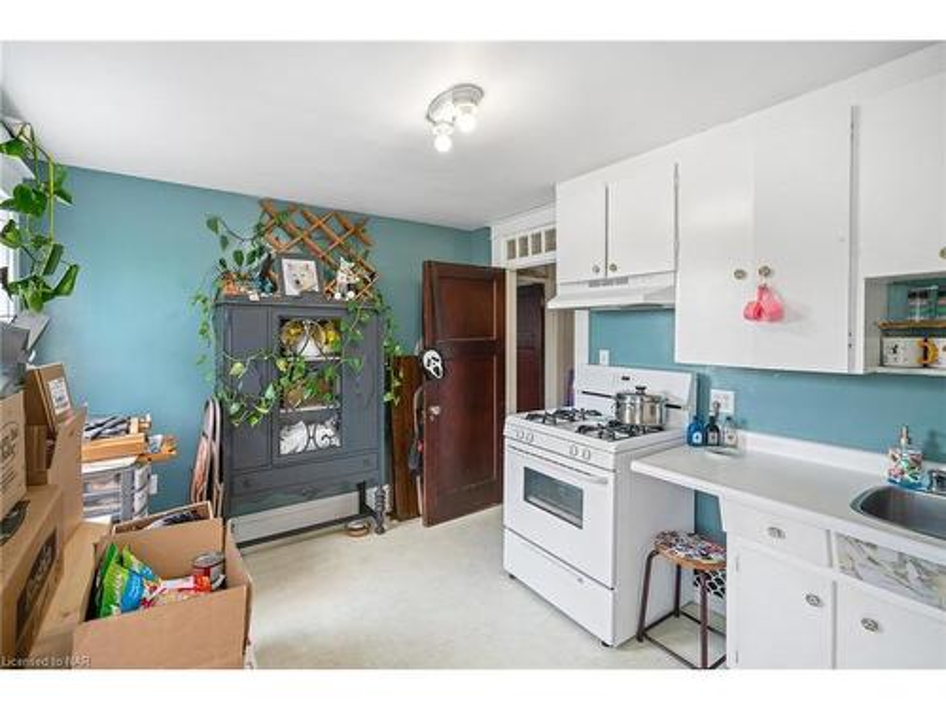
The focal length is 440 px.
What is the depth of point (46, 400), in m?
1.236
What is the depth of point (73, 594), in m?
1.021
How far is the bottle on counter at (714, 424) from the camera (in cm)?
213.0
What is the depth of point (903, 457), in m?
1.535
